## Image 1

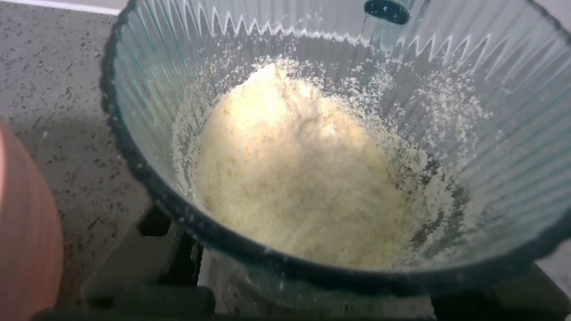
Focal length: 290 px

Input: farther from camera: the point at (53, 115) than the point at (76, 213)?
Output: yes
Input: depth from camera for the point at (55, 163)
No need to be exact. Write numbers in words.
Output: fifteen centimetres
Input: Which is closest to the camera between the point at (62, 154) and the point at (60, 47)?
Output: the point at (62, 154)
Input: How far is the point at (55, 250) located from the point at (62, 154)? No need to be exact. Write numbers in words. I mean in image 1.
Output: eight centimetres
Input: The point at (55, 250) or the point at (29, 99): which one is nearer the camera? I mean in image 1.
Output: the point at (55, 250)
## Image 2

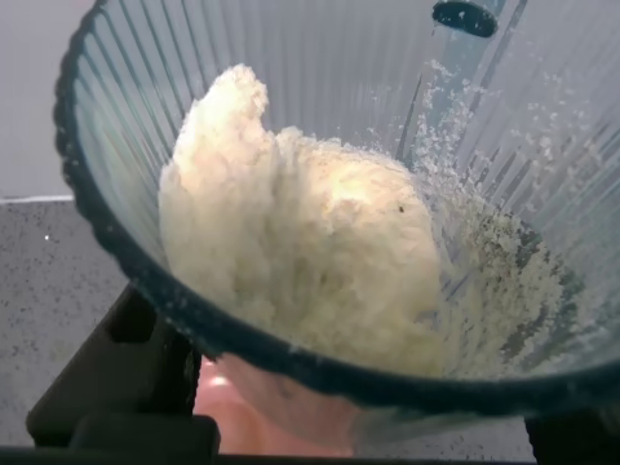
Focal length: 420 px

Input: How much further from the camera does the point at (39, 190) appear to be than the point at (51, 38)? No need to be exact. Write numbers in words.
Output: nine centimetres
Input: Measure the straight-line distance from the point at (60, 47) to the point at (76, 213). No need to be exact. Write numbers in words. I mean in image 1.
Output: thirteen centimetres
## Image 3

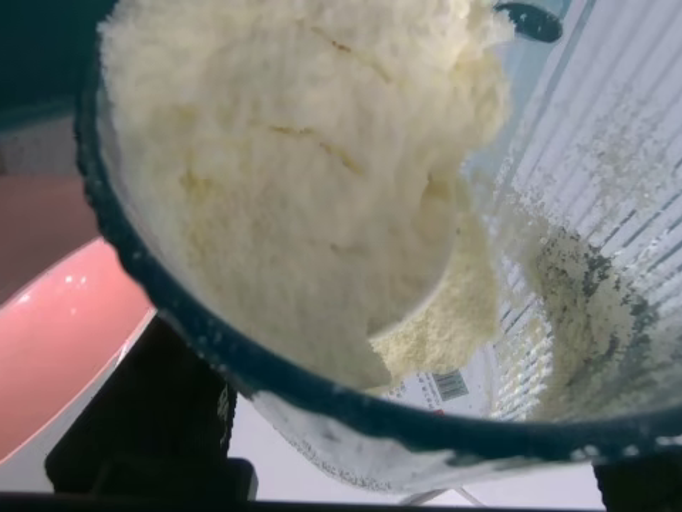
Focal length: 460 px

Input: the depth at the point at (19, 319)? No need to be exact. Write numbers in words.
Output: twenty-five centimetres
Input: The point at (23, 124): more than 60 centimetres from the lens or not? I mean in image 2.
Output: no
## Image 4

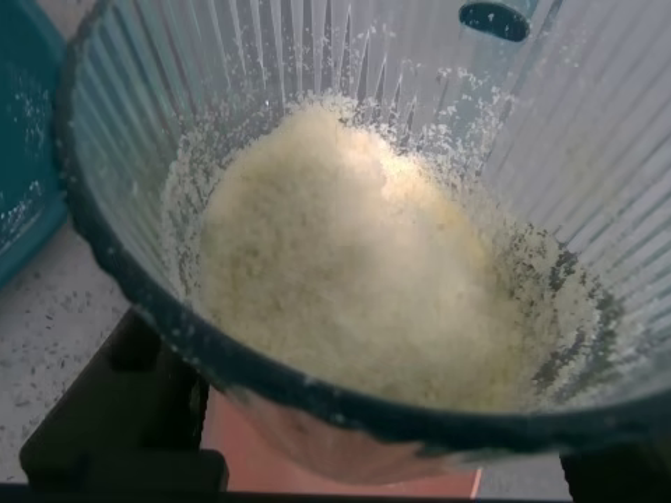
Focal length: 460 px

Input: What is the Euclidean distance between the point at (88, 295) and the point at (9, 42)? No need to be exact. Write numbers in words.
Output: ten centimetres
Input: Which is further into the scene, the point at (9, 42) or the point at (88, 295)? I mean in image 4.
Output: the point at (88, 295)
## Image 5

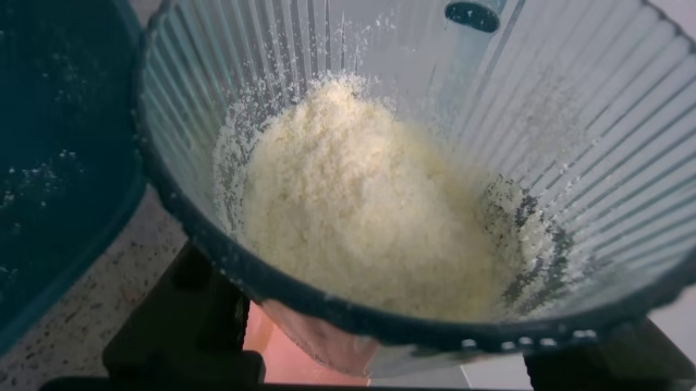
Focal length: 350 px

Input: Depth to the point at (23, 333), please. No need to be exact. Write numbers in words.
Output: nine centimetres
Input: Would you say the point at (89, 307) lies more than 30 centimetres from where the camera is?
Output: no
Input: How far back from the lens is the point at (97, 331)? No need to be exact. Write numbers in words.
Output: sixteen centimetres
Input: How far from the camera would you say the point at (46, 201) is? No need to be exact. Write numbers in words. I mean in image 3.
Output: seventeen centimetres
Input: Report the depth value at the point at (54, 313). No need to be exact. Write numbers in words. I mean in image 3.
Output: twenty-six centimetres
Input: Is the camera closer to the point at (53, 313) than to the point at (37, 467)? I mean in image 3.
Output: yes
